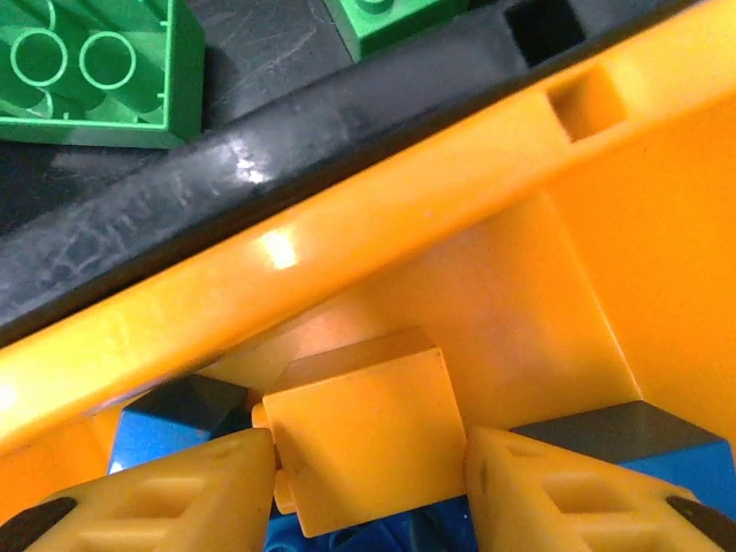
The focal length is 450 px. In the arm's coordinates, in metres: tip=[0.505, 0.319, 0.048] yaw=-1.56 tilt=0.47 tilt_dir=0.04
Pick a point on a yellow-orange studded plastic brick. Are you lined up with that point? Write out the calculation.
Yellow-orange studded plastic brick: pixel (363, 420)
Going straight down, the gripper lands at: (371, 451)
Offset right in the image: about -0.002 m
Offset up in the image: about 0.007 m
Image right, in the arm's axes = (cos(yaw), sin(yaw)) = (cos(-1.56), sin(-1.56)) = (0.011, -1.000)
Image up, in the arm's axes = (-sin(yaw), cos(yaw)) = (1.000, 0.011)
Move = offset right * image right + offset up * image up = -0.002 * (0.011, -1.000) + 0.007 * (1.000, 0.011) = (0.007, 0.002) m
Goal = tip + move = (0.505, 0.319) + (0.007, 0.002) = (0.512, 0.321) m
Length of the move = sqrt(0.007^2 + 0.002^2) = 0.007 m
Lined up (within 0.02 m)? 0.007 < 0.02, so yes
